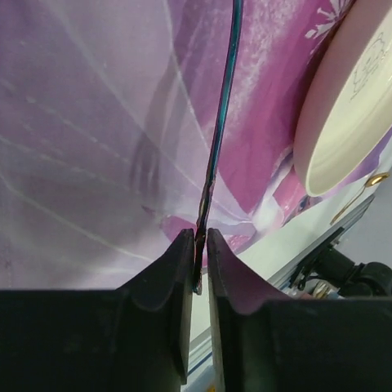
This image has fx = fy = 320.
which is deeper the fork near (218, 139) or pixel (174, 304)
the fork near (218, 139)
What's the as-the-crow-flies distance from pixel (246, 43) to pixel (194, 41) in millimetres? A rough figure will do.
roughly 27 mm
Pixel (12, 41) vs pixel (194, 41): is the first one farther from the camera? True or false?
false
